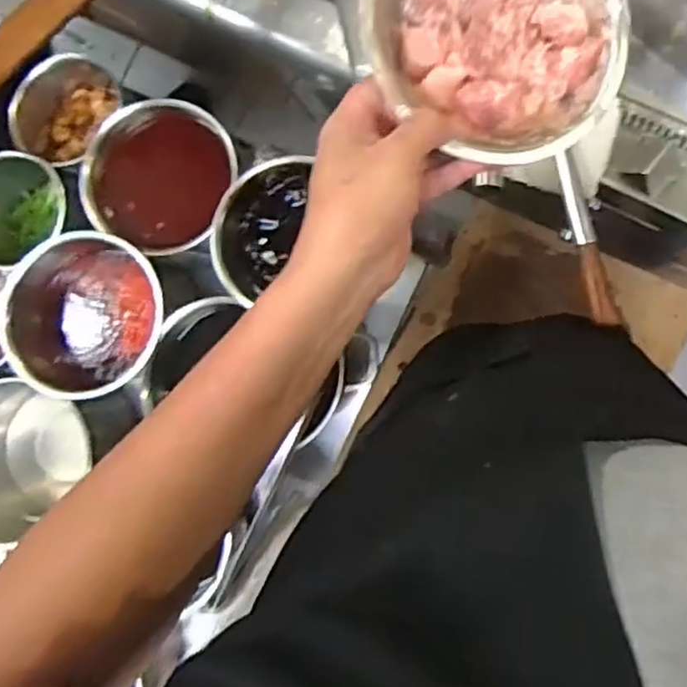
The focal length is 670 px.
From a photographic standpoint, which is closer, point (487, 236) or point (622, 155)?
point (622, 155)

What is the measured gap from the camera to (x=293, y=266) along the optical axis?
0.352 m

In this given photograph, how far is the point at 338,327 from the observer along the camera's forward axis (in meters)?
0.369

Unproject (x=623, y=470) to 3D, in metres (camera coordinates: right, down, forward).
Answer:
(0.122, 0.054, 0.284)

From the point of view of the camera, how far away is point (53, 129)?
765 millimetres

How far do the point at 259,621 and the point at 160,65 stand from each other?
1.565m

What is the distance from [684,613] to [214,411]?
226mm

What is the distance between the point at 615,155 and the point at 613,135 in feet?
0.070

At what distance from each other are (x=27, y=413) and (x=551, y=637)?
2.415ft

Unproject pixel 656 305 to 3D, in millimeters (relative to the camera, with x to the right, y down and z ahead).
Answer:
(693, -83, 1378)

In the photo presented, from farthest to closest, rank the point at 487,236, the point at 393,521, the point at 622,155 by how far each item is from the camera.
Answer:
1. the point at 487,236
2. the point at 622,155
3. the point at 393,521

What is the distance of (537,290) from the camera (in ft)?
4.915

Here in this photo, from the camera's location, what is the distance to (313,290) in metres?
0.348

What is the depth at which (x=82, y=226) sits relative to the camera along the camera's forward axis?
0.719 m

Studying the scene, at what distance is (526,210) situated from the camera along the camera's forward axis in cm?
142.2

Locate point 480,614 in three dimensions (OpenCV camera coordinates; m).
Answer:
(0.047, 0.085, 0.227)

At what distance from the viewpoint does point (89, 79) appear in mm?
770

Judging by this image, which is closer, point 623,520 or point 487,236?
point 623,520

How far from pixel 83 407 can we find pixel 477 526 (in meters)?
0.547

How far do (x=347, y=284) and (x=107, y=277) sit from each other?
1.570 feet

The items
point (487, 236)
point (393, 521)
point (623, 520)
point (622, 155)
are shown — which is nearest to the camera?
point (623, 520)

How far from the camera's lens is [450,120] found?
42.2cm
